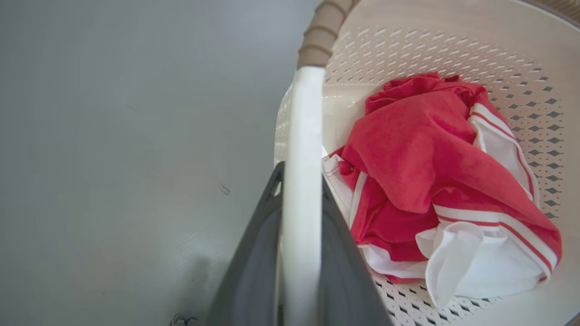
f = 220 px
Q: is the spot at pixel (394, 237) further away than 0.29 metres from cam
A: No.
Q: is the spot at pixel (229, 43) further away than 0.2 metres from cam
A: Yes.
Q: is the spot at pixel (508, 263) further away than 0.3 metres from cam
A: No.
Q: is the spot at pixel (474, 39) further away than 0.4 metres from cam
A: No.
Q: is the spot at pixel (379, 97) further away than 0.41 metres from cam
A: No.
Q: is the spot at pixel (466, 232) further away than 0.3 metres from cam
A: No.
